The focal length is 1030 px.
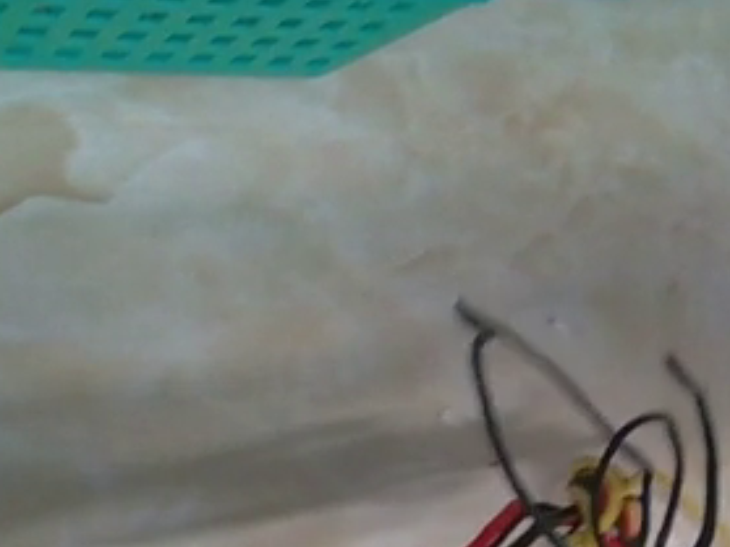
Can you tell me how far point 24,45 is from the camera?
0.779 ft

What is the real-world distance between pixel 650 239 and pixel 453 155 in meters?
0.076

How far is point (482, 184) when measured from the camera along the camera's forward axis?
0.315 meters

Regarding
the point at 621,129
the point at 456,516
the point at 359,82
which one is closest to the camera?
the point at 456,516

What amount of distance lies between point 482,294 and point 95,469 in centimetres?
12.2

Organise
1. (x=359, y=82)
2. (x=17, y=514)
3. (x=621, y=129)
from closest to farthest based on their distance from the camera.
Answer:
(x=17, y=514)
(x=359, y=82)
(x=621, y=129)

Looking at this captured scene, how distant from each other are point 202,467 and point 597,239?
0.152 metres

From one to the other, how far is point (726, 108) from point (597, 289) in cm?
10.9

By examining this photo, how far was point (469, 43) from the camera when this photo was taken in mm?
332

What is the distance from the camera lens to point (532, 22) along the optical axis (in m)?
0.350

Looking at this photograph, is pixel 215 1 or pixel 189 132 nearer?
pixel 215 1

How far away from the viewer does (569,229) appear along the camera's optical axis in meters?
0.323

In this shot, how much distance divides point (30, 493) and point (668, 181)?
23.3cm

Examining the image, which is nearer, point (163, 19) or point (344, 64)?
point (163, 19)

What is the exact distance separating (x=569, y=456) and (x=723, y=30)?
196 millimetres

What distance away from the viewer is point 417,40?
0.323m

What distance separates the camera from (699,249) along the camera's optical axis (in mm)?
348

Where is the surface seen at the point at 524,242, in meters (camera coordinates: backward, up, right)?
(-0.313, 0.009, 0.049)

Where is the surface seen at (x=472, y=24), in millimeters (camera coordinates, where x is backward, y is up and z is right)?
(-336, 78, 34)

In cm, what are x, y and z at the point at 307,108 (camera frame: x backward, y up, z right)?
(-29.5, 4.5, -1.5)

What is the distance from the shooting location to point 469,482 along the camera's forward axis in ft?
0.897

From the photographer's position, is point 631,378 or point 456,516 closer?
point 456,516

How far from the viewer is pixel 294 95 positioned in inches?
11.61
